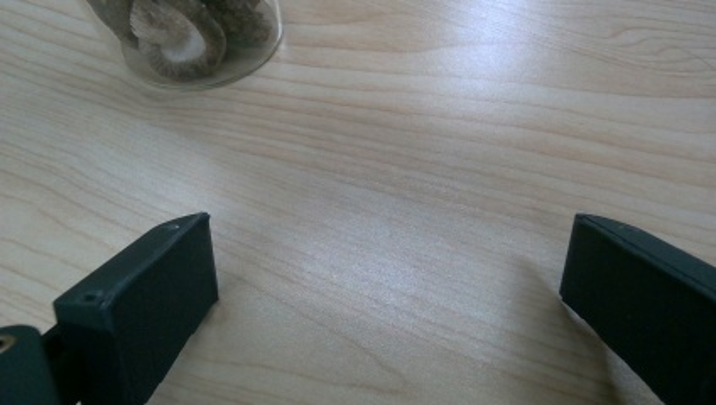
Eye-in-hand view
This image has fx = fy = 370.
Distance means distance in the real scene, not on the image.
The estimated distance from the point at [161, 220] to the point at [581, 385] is 0.119 m.
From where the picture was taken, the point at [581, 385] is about 0.088 m away.
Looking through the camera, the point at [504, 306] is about 0.097 m away.
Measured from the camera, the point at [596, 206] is 0.112 m away.
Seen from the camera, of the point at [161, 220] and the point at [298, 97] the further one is the point at [298, 97].
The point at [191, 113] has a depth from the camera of 0.125 m.
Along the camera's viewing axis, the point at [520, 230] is 0.108 m out.
